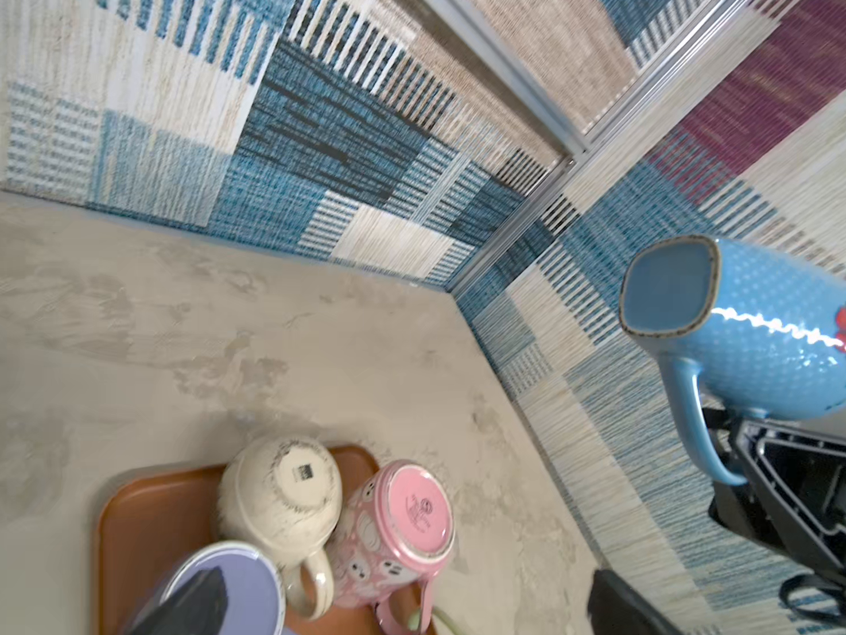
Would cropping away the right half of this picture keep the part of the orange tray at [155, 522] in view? yes
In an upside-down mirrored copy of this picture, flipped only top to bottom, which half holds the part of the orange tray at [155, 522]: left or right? left
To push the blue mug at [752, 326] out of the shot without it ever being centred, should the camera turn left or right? left
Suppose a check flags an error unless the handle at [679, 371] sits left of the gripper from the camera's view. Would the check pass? no
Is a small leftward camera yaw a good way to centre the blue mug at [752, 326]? no
